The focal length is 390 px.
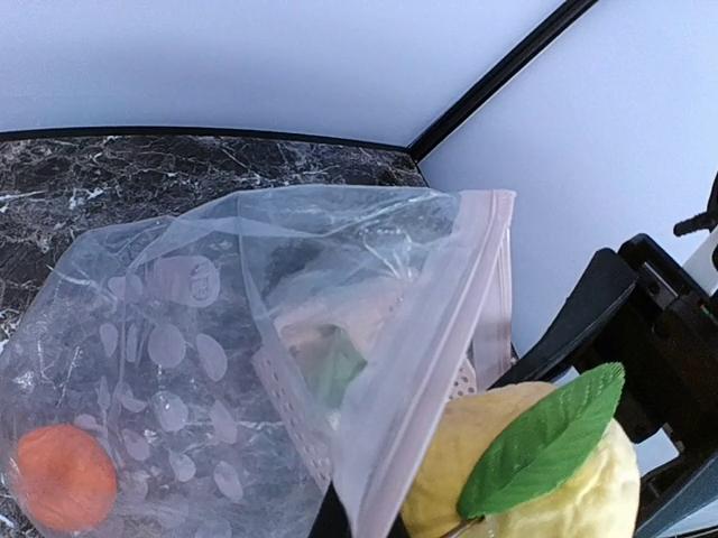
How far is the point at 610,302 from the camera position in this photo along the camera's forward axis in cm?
11.4

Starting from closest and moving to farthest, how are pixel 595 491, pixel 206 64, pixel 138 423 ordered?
pixel 595 491 → pixel 138 423 → pixel 206 64

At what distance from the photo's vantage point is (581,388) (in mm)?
74

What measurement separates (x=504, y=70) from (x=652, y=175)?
0.34 meters

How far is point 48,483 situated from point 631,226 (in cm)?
80.4

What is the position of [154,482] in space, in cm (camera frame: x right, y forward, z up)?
(-15.1, 24.1, -16.4)

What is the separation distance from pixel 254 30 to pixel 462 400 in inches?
17.88

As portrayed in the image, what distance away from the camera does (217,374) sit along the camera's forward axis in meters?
0.30

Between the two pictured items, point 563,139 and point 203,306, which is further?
point 563,139

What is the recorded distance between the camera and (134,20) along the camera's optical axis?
29.7 cm

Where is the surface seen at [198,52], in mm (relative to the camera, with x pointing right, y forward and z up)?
(-176, 375, 254)

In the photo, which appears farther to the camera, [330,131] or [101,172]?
[330,131]

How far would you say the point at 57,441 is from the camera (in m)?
0.21

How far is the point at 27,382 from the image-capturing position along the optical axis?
232mm

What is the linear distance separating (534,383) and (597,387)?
0.071 feet

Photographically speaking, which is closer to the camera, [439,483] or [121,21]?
[439,483]

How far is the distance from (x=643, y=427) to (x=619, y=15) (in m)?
0.71

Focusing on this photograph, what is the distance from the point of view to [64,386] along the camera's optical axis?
0.823 feet

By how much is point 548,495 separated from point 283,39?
0.50 m

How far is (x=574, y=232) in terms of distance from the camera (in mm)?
604

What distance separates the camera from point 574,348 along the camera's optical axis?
0.12 meters

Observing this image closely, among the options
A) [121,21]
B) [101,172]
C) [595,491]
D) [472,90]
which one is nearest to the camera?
[595,491]

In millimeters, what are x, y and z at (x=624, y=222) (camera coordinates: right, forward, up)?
(467, 537, 82)
